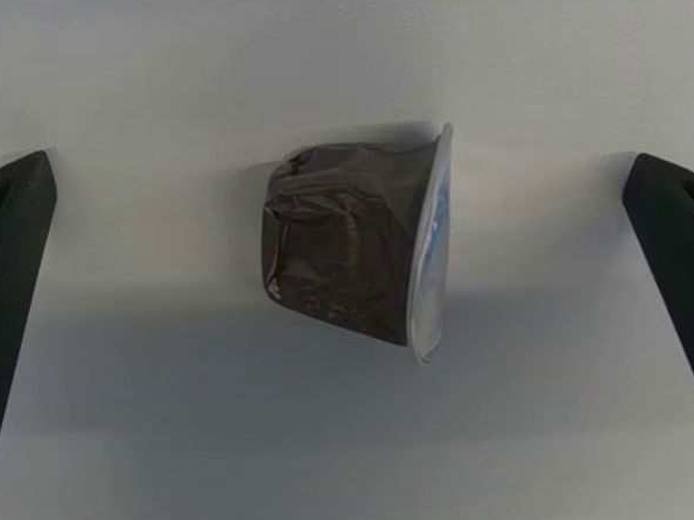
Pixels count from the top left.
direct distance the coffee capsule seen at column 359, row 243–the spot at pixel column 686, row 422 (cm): 8.2
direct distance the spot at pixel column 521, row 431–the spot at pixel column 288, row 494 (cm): 4.6
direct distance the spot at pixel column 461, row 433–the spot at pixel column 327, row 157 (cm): 6.3
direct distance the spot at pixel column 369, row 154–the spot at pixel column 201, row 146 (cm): 2.8
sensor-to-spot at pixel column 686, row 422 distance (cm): 15.0
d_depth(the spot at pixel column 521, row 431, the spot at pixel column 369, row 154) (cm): 3.4
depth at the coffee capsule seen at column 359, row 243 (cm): 10.8
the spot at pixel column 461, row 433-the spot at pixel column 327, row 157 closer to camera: spot at pixel column 327, row 157
